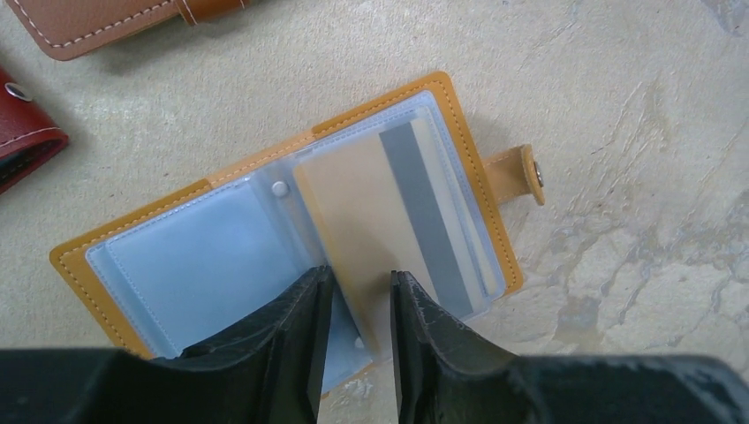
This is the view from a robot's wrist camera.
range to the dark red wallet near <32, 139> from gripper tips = 11.3 cm
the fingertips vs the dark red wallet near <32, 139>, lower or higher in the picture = lower
